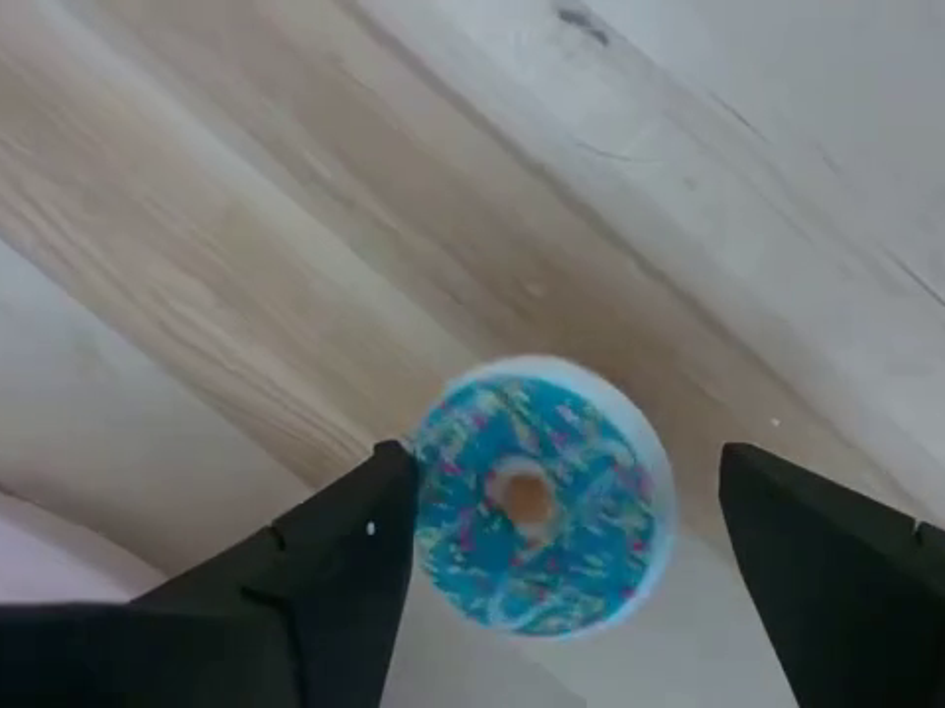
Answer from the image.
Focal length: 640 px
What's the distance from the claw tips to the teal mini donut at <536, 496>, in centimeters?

The gap from the gripper tips to the teal mini donut at <536, 496> is around 1.1 cm.

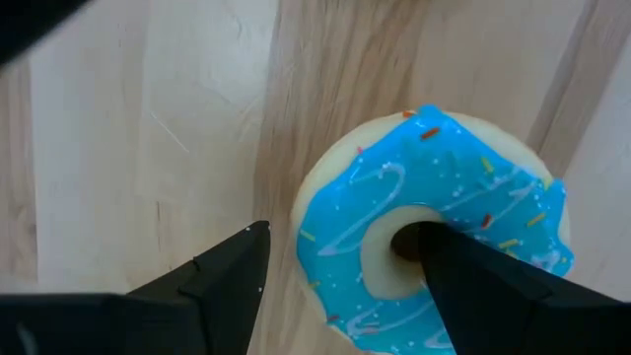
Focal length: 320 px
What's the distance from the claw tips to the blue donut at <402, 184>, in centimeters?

The gap from the gripper tips to the blue donut at <402, 184> is around 3.5 cm.

